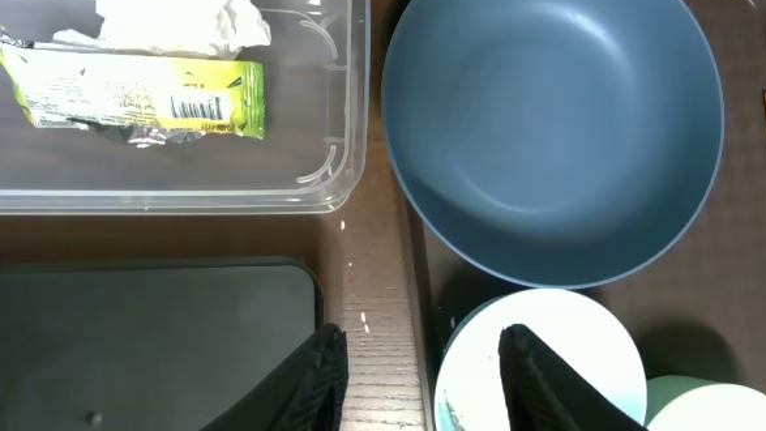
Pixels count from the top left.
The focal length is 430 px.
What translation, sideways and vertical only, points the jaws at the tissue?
Move the gripper 5.0 inches to the left and 2.3 inches up.
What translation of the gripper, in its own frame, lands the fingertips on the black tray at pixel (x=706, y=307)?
Using the gripper's own axes, the move from the fingertips to the black tray at pixel (x=706, y=307) is 7.9 inches to the right, 5.0 inches down and 6.3 inches forward.
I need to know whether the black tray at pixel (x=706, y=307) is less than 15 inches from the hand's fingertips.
Yep.
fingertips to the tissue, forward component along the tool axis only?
6.7 inches or so.
